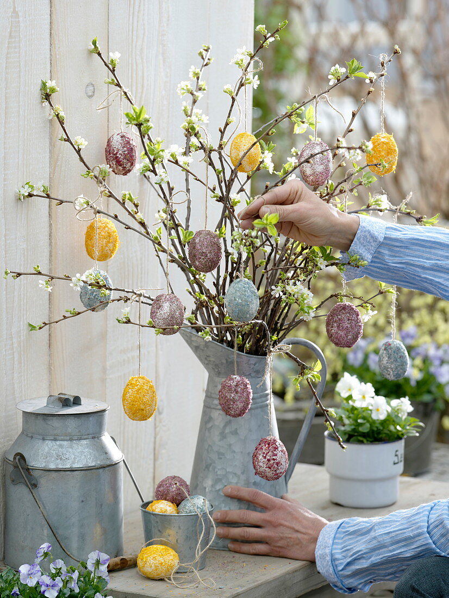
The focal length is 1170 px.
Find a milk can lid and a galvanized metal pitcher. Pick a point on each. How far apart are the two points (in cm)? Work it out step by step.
Milk can lid: pixel (61, 405), depth: about 150.6 cm
Galvanized metal pitcher: pixel (238, 433), depth: about 161.9 cm
Offset across the image: about 23.2 cm
Depth offset = 161.9 - 150.6 = 11.3 cm
Distance = sqrt(offset across the image^2 + depth offset^2) = sqrt(23.2^2 + 11.3^2) = 25.8 cm
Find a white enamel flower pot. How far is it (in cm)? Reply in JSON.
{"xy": [363, 472], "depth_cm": 180.6}
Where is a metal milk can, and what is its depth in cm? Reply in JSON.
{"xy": [63, 483], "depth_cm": 147.3}
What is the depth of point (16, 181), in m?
1.54
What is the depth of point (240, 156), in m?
1.52
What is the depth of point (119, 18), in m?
1.70
